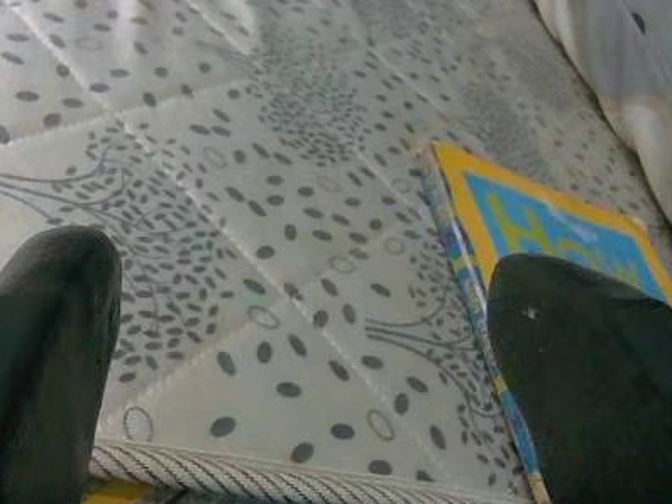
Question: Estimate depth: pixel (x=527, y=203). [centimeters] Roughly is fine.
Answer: 38 cm

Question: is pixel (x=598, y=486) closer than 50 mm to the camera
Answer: no

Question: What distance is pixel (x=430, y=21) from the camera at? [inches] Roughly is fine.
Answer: 20 in

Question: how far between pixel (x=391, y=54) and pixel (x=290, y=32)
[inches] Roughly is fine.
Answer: 3 in

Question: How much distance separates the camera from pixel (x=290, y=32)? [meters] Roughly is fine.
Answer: 0.38 m

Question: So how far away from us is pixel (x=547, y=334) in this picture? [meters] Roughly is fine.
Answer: 0.09 m

